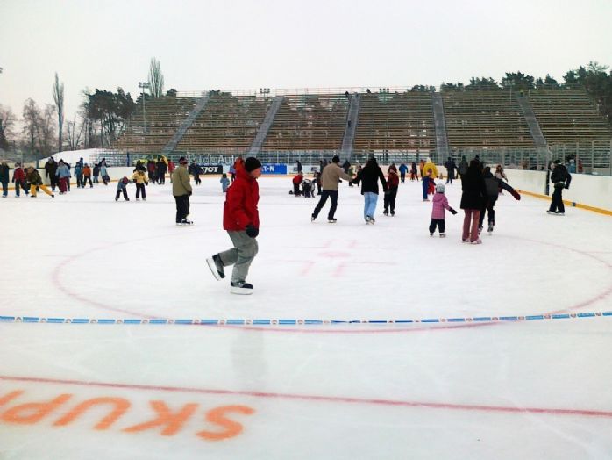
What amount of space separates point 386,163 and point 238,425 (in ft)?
144

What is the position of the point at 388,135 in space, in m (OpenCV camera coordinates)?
(7.06, -8.03, 53.19)

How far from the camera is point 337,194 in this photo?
13.3 m

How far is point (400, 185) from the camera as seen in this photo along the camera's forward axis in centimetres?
3062

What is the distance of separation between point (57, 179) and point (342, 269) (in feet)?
64.6

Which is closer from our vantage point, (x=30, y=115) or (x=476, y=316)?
(x=476, y=316)

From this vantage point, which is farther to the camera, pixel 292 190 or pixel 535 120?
pixel 535 120

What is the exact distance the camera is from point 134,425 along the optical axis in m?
3.12

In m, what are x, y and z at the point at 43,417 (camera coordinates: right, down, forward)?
(-1.35, 0.96, 3.21)

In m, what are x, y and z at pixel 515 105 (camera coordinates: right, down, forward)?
(19.38, -11.50, 57.84)

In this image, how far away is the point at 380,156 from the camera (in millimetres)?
48156

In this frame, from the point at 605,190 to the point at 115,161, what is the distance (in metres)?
38.7

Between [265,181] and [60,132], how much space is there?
35342 millimetres

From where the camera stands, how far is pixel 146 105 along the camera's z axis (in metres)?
64.6

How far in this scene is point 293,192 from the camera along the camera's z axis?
23031 millimetres

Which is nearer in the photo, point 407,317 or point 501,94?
point 407,317

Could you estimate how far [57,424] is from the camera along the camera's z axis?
3127 mm

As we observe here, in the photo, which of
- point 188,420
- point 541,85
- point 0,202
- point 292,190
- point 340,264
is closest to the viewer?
point 188,420

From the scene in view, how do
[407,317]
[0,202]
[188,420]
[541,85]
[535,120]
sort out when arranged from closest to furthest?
[188,420] → [407,317] → [0,202] → [535,120] → [541,85]

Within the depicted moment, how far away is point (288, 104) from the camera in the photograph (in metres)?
61.2

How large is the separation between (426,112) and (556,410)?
56.5 metres

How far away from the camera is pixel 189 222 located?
42.5ft

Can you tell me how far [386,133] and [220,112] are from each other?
17.2 m
